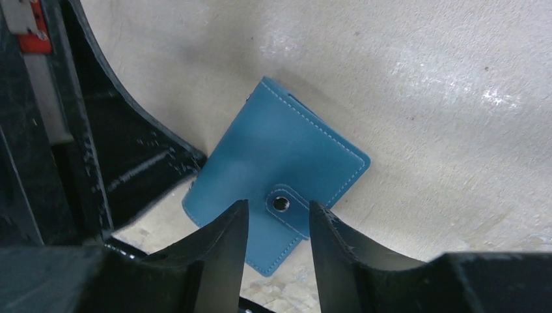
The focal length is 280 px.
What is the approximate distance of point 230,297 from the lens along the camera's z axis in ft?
0.31

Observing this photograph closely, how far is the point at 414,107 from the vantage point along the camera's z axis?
0.16 m

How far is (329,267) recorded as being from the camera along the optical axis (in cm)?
8.7

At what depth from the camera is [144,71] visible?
0.19m

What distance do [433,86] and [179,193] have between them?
0.596 ft

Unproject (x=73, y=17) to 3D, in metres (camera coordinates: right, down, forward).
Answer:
(-0.072, -0.049, 0.096)

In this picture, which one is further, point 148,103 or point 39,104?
point 148,103

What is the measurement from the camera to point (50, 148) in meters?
0.09

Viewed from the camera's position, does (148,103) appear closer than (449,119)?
No

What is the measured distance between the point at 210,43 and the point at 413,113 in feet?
0.42

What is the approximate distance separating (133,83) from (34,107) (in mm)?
122

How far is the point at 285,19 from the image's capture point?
0.16 metres

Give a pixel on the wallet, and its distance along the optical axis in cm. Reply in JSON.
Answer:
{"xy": [287, 150], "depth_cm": 16.1}

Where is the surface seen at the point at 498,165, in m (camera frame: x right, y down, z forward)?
(0.119, 0.003, 0.154)

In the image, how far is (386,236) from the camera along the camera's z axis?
18.0cm

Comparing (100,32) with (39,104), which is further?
(100,32)

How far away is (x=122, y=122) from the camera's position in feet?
0.43

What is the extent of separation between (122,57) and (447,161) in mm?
219
